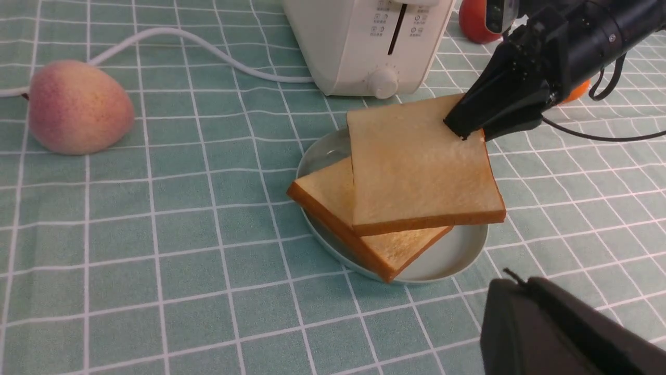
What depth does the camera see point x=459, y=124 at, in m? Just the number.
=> 0.372
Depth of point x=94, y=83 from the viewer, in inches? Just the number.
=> 14.0
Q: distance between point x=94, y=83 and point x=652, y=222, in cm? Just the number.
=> 61.1
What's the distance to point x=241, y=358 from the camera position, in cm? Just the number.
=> 31.8
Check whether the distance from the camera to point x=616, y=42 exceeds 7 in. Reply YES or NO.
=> YES
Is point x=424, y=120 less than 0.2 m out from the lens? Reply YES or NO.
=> NO
